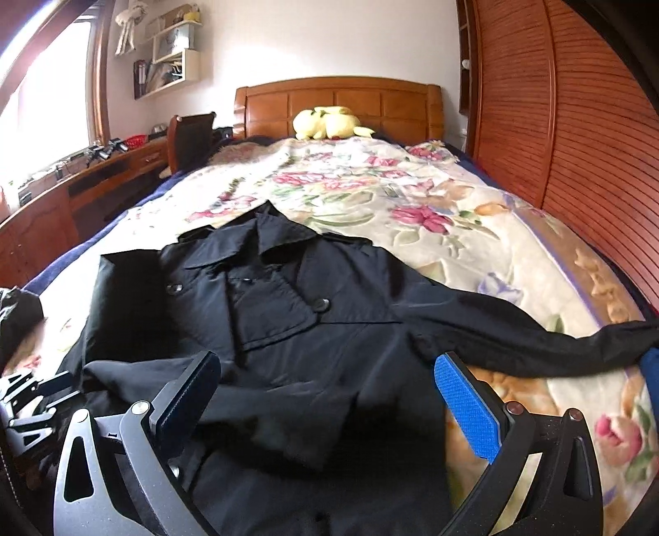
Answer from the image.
<question>Say which is nearer to the lens: point (261, 268) or point (355, 61). Return JSON.</question>
<answer>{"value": "point (261, 268)"}</answer>
<question>Report the depth difference of point (396, 262) with respect to point (524, 338). Give it in metres. No need to be exact. Return JSON.</question>
<answer>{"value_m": 0.14}</answer>
<question>Report the point-to-point distance between point (396, 262) and point (145, 97). Give it in metres. No need to be exact. Return JSON.</question>
<answer>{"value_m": 2.31}</answer>
<question>What's the straight distance from point (282, 462) over to point (410, 94)? Give it in metres. No need to be exact. Return JSON.</question>
<answer>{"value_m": 1.71}</answer>
<question>Where along the depth axis is point (145, 97), counting from the camera? Give it in metres. No need to be exact. Return JSON.</question>
<answer>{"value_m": 1.27}</answer>
<question>Pick the farther one: point (410, 94) or point (282, 462). Return JSON.</question>
<answer>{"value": "point (410, 94)"}</answer>
